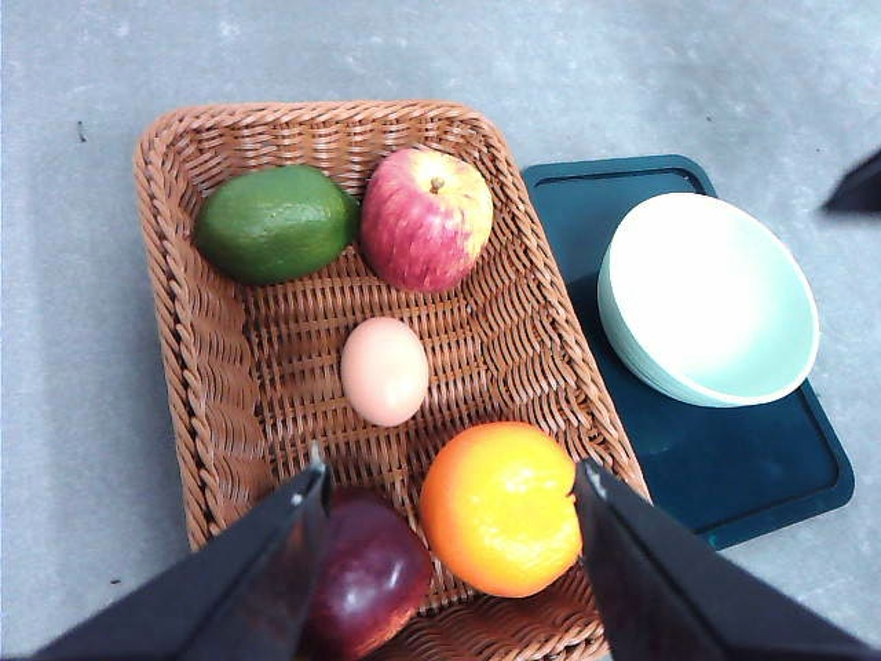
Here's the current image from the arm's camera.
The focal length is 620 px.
(1) Is the breadth of the egg smaller than 9 cm?
Solution: yes
(2) Length of the straight line joining the dark red fruit at (361, 576) and the basket at (181, 346)? Measure in cm.
Solution: 12.3 cm
